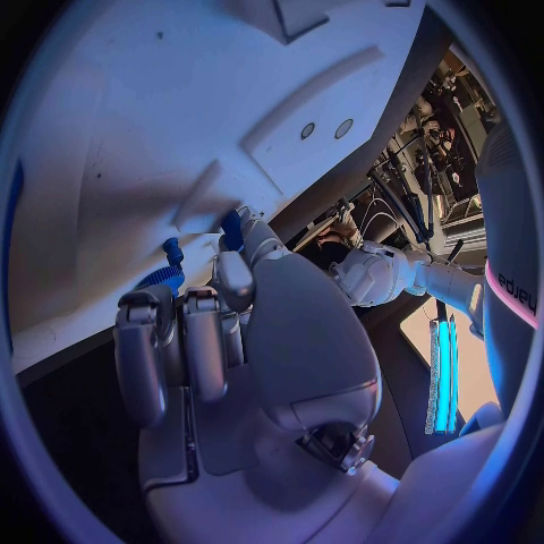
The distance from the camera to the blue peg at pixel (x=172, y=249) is 11.0cm.
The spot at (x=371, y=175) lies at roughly 47.0cm from the camera.
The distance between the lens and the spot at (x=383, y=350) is 168.2cm.
